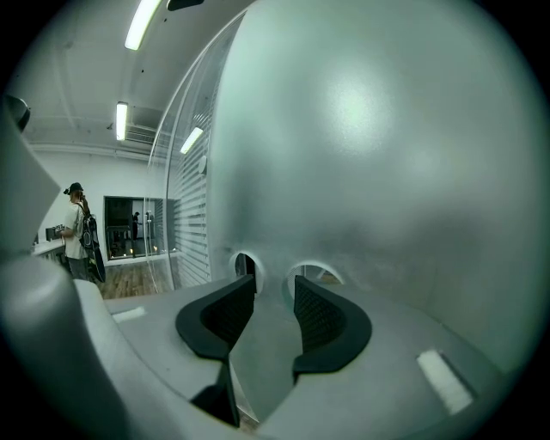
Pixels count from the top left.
| the spot at column 170, row 167 range from camera (cm) | 42 |
